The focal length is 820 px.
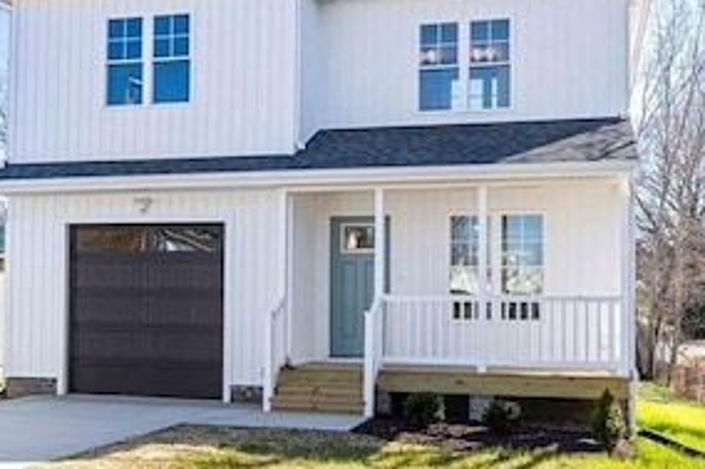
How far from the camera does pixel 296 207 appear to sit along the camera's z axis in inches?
480

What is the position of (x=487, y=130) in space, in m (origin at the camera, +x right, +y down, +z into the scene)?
(1.98, -1.52, 12.33)

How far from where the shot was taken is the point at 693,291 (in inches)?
1223

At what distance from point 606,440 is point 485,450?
1450 mm

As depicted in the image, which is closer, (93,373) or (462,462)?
(462,462)

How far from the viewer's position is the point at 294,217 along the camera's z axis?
39.5 ft

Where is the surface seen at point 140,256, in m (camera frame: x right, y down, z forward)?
(-3.25, 0.35, 12.49)

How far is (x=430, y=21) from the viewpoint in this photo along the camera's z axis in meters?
13.0

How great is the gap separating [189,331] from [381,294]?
3.11 meters

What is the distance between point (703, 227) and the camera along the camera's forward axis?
29492mm

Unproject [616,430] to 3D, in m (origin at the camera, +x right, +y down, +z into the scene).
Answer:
(2.99, 2.23, 9.33)

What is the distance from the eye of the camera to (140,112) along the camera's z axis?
12.8 m

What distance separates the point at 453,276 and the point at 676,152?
19.7 m

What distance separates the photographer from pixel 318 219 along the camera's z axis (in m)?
12.8

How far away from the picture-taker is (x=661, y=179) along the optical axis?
2922cm

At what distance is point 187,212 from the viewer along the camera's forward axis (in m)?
12.3

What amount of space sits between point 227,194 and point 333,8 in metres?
3.57

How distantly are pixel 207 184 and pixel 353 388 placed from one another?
11.8 feet

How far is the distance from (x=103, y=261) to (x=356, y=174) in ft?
14.1

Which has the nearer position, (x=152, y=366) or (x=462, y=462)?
(x=462, y=462)
